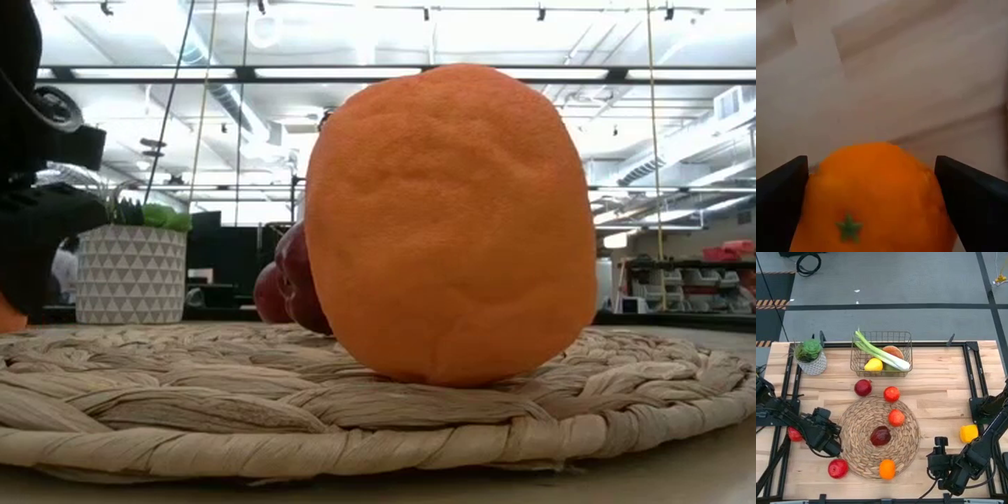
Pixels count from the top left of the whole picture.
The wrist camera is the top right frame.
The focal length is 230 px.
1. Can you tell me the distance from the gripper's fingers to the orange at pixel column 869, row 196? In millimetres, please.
30 mm
